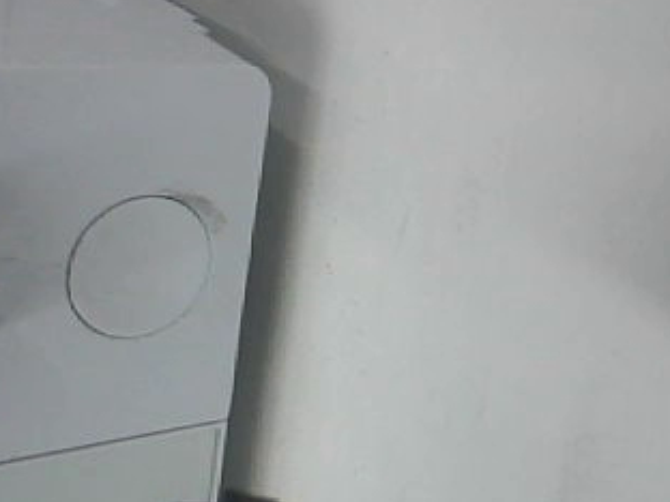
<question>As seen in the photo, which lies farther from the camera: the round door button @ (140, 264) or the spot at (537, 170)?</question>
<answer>The round door button @ (140, 264) lies farther out.</answer>
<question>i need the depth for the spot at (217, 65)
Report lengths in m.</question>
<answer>About 0.243m.</answer>
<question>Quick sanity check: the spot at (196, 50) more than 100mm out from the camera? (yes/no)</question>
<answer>yes</answer>
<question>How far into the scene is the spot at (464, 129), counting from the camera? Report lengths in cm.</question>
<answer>21.8cm.</answer>
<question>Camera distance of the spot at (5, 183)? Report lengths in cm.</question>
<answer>About 22.1cm.</answer>
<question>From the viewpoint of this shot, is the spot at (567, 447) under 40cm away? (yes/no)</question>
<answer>yes</answer>
